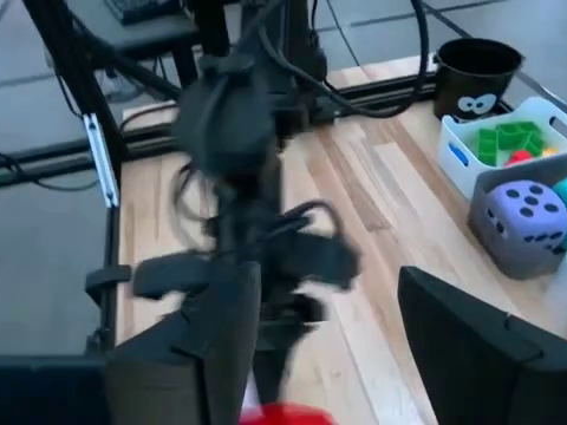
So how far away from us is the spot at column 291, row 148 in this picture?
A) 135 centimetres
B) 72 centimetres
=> B
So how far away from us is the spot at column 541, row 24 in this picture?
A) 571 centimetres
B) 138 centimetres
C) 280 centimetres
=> C
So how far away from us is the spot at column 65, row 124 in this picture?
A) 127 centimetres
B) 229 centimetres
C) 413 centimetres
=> B
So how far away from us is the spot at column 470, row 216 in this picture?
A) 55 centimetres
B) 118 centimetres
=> A
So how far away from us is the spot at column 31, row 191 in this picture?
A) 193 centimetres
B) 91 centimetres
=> A
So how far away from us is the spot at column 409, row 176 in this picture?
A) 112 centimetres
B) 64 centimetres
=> B
